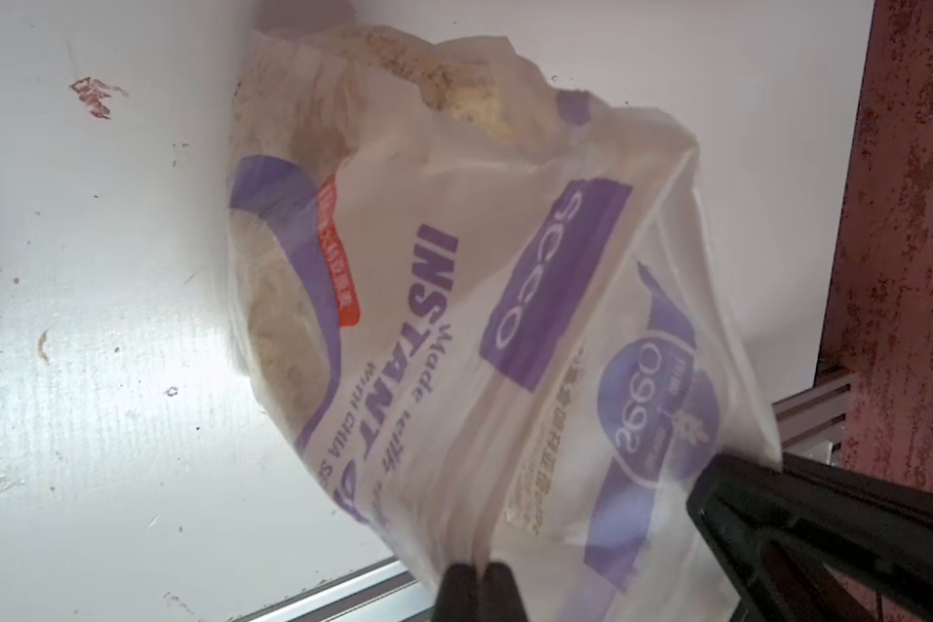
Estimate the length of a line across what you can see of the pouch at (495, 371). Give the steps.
Physical size ≈ 9.4 cm
Opposite edges: (340, 509), (696, 195)
Size in pixels = √((696 - 340)² + (509 - 195)²) = 475 px
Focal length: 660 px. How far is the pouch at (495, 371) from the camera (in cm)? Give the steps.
Distance = focal length × physical size / size in pixels = 660 × 9.4 / 475 = 13.1 cm
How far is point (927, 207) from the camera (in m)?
0.59
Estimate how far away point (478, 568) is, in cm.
9.2
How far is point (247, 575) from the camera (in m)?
0.32
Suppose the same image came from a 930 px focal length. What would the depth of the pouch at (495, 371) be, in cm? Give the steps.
Distance = focal length × physical size / size in pixels = 930 × 9.4 / 475 = 18.4 cm
